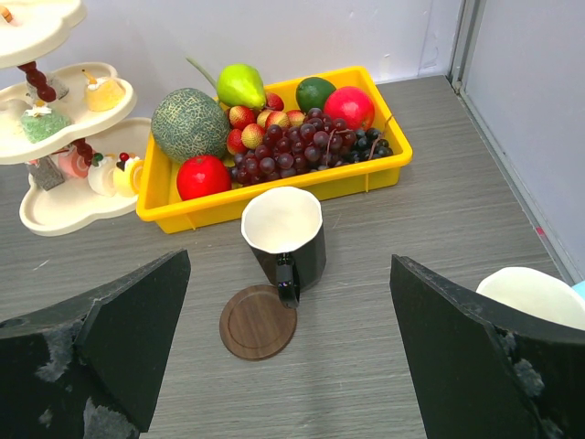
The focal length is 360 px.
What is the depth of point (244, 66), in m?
0.549
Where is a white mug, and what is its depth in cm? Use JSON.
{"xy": [531, 292], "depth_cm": 28.6}
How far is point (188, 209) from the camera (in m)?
0.463
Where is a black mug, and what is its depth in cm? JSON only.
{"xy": [283, 232], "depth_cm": 37.9}
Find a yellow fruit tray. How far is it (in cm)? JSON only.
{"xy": [157, 187], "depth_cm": 52.6}
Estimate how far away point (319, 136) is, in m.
0.446
